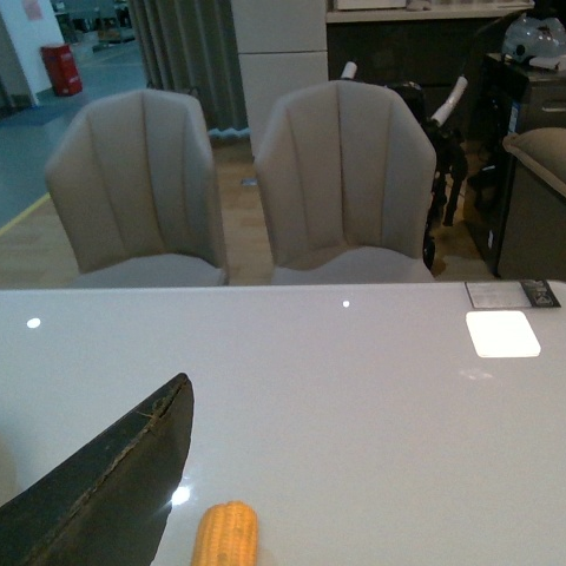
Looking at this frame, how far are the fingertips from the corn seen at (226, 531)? The straight-line distance between the gripper tips and the corn seen at (226, 531) is 34 cm.
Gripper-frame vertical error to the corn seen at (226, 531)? In the gripper frame, the vertical correction needed to align with the corn seen at (226, 531) is 29 cm down.
